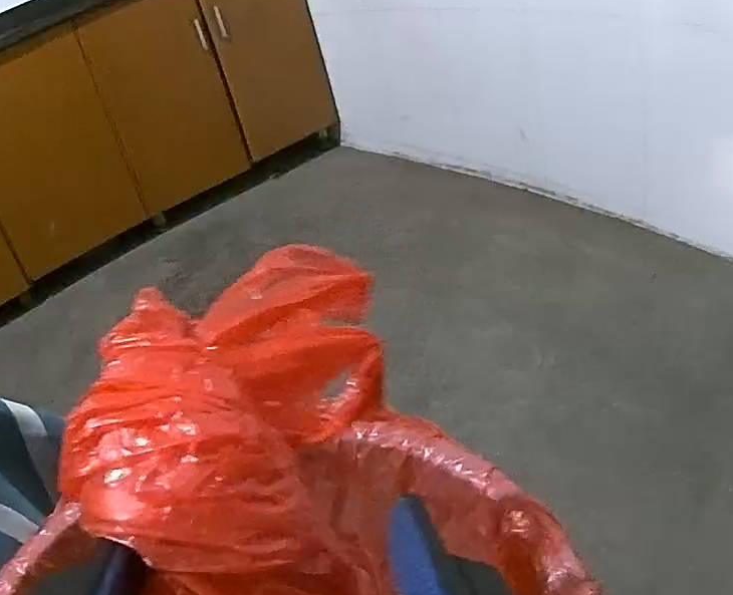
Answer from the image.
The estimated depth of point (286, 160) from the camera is 2.15 meters.
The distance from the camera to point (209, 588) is 0.10 meters.
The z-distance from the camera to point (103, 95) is 1.58 meters.
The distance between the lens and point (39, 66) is 1.44 meters.
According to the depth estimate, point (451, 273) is 1.36 meters from the camera.
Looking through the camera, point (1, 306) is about 1.65 meters away.
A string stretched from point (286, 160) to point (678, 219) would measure 1.35 meters.
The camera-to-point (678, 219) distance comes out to 1.28 meters.
